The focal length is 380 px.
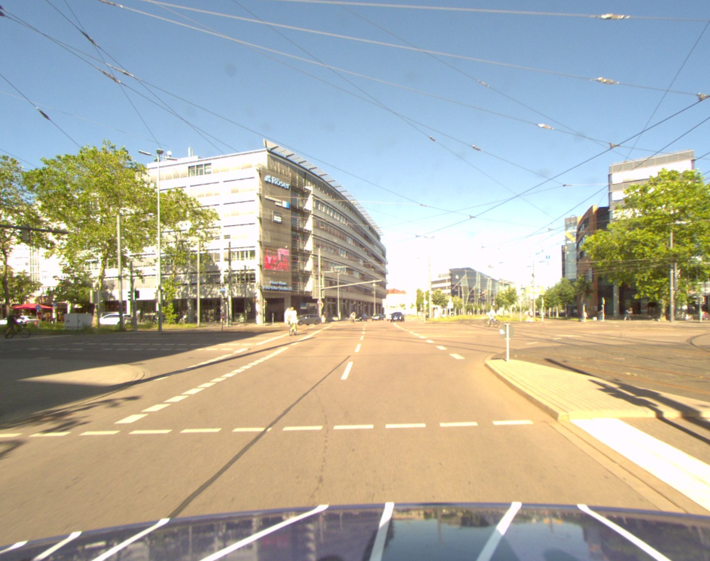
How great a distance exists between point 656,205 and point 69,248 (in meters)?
69.1

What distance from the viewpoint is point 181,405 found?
24.1 feet

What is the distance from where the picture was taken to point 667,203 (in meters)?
46.5

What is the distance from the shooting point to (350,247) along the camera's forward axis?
76.3m

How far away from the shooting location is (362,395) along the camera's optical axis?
740 cm

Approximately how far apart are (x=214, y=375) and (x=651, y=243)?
181 ft

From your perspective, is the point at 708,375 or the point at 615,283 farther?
the point at 615,283

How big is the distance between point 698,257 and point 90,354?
6293 cm

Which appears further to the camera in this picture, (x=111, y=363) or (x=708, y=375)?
(x=111, y=363)

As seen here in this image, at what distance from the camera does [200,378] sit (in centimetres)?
1046

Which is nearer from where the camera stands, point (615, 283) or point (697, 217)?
point (697, 217)

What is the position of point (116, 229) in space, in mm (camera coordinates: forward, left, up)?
(39722, 22992, 4683)

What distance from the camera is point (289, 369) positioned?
11174mm

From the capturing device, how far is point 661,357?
11009 mm

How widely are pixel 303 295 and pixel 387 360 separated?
170 ft

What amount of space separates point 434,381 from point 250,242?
50243 millimetres

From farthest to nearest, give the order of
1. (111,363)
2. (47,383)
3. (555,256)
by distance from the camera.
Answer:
(555,256) > (111,363) > (47,383)

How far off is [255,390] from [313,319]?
140 ft

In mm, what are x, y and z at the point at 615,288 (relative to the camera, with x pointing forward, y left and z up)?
(63118, -46760, -1474)

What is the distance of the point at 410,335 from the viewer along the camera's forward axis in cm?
2360

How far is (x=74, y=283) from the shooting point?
2456 inches

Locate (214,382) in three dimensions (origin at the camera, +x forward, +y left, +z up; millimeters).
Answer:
(9719, 3520, -2624)

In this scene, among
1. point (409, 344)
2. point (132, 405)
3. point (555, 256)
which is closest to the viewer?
point (132, 405)
